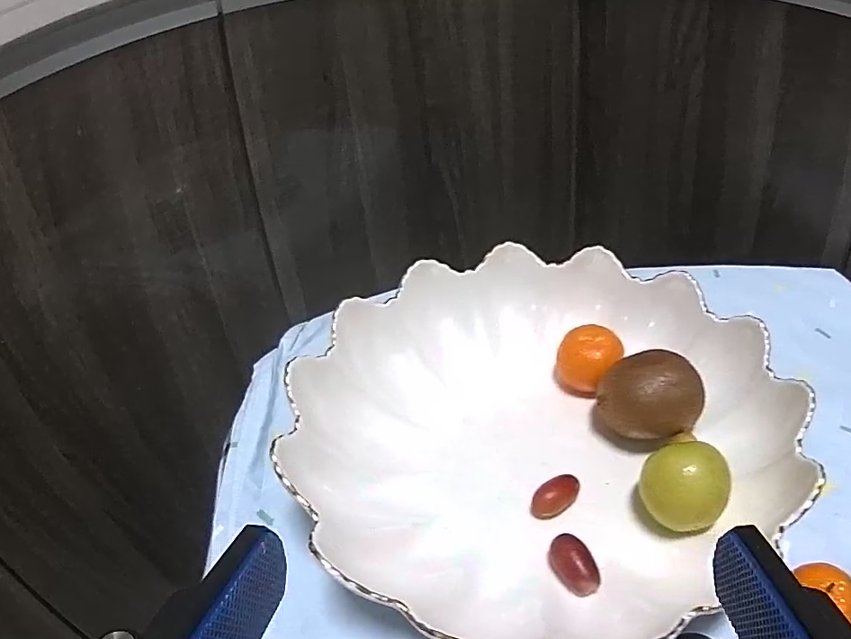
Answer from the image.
[request] how far apart the white scalloped bowl located at x=433, y=416 and the kiwi located at x=648, y=395
Use inches. Roughly is fine. Just the number.
[reply] 5
[request] Could you tell me whether the kiwi located at x=648, y=395 would fit into a gap 1.8 in wide? Reply YES or NO.
[reply] NO
[request] Estimate the distance between the camera and the kiwi located at x=648, y=395. Use inches. Roughly is fine. Just the number.
[reply] 12
[request] What's the range from the camera to the white scalloped bowl? Use inches. Roughly is fine. Just the number.
[reply] 14
